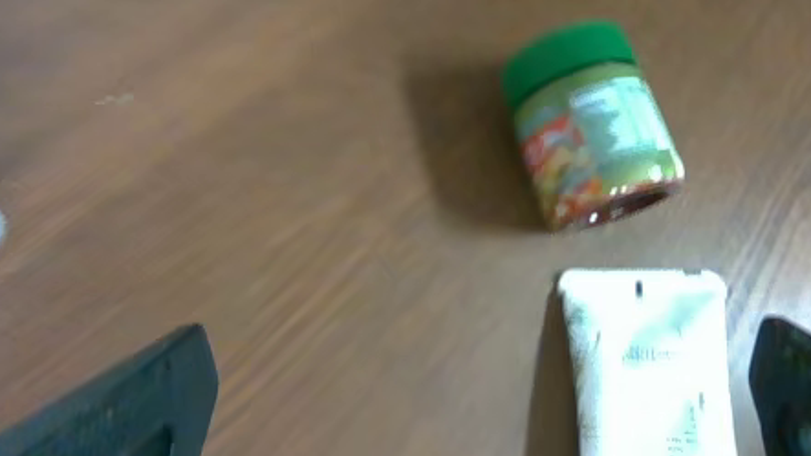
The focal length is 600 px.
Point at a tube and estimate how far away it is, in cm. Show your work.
Position in the image: (645, 314)
Endpoints: (576, 376), (727, 365)
Size in pixels = √((727 - 576)² + (376 - 365)²) = 151 px
Actual size ≈ 6.6 cm
Depth = focal length × actual size / size in pixels = 600 × 6.6 / 151 = 26.2 cm
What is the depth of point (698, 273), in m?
0.28
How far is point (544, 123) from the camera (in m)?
0.28
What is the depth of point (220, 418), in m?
0.23
